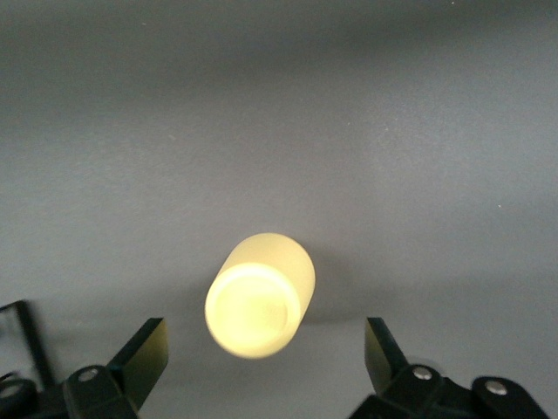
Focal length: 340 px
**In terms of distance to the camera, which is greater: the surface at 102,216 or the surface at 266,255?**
The surface at 102,216 is further.

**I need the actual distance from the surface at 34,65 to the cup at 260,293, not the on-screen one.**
Best guess: 27.9 centimeters.

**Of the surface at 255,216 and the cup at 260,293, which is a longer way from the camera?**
Farther: the surface at 255,216

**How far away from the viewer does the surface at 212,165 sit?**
28.1 centimeters, roughly.

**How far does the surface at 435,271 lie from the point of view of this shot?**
Around 27.4 centimeters.

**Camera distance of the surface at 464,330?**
I'd estimate 27.4 centimeters.

